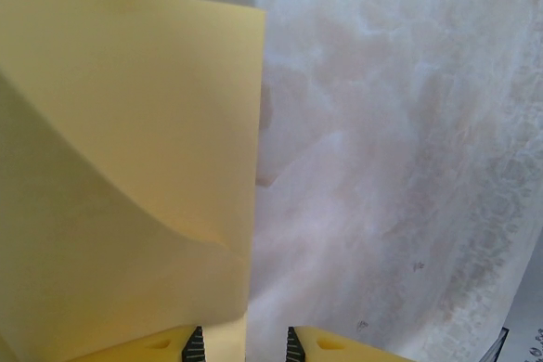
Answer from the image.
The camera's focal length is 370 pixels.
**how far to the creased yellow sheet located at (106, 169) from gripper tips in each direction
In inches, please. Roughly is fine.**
left by 1; up by 2; back by 0

